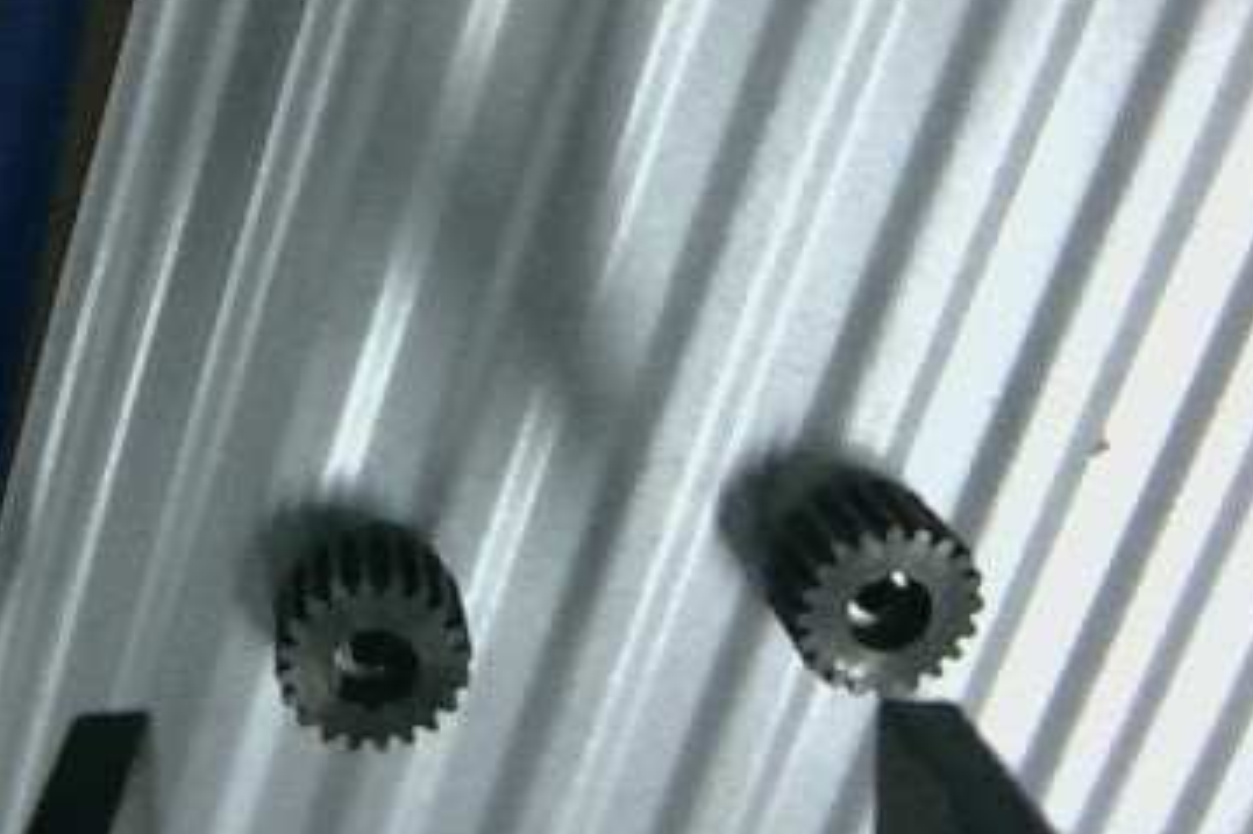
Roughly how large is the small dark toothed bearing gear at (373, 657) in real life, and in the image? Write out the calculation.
Physical size ~ 2.3 cm
Edges: (373, 525), (373, 741)
Apparent size = 741 - 525 = 216 px
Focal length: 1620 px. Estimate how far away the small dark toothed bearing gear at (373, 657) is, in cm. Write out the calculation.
Distance = focal length * physical size / apparent size = 1620 * 2.3 / 216 = 17.2 cm
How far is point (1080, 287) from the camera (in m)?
0.182
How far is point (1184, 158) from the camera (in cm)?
17.9
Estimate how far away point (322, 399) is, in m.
0.183
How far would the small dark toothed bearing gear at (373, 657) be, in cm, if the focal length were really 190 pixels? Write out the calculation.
Distance = focal length * physical size / apparent size = 190 * 2.3 / 216 = 2.0 cm
